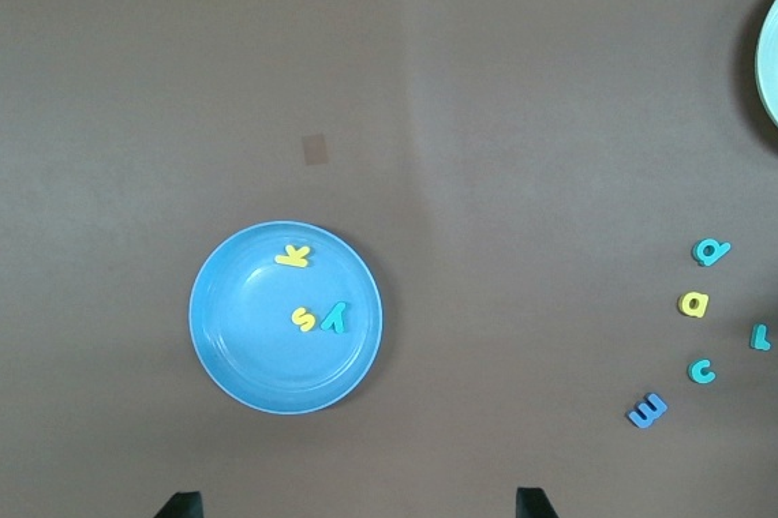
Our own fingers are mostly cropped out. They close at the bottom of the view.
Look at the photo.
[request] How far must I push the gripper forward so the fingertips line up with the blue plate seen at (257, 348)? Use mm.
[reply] 396mm
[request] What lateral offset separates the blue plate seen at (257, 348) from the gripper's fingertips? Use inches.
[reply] left: 5.4in
